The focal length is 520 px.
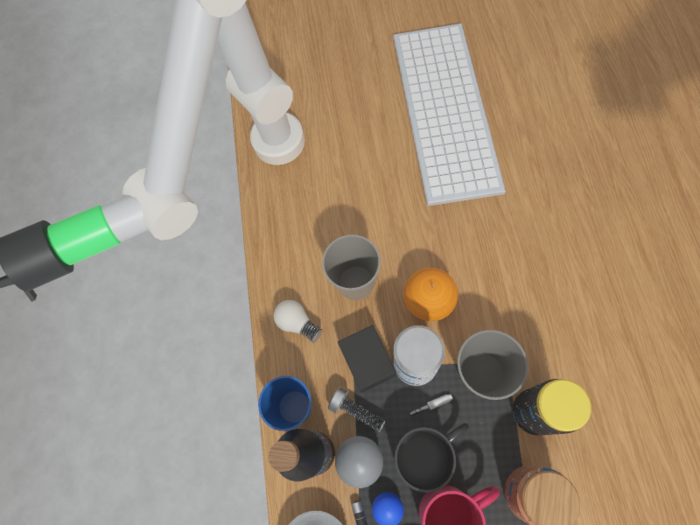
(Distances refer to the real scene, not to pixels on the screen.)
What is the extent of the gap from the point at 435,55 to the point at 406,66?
57 mm

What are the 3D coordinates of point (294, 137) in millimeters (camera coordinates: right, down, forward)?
(-96, -215, 897)

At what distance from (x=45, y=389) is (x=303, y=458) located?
4.666ft

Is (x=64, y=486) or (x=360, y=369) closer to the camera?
(x=360, y=369)

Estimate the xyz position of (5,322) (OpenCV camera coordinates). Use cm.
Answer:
(-115.1, 20.0, 173.4)

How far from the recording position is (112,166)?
6.251 ft

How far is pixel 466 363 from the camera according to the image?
775mm

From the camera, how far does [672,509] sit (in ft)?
2.28

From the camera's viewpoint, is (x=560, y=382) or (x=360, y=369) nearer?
(x=560, y=382)

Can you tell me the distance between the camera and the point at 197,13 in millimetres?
587

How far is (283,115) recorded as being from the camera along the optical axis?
816 millimetres

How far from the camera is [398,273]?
2.745 feet

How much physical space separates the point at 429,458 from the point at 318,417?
0.17m

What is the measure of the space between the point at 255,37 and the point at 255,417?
1179 mm

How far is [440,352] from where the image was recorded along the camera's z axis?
0.67m

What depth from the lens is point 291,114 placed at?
0.95m
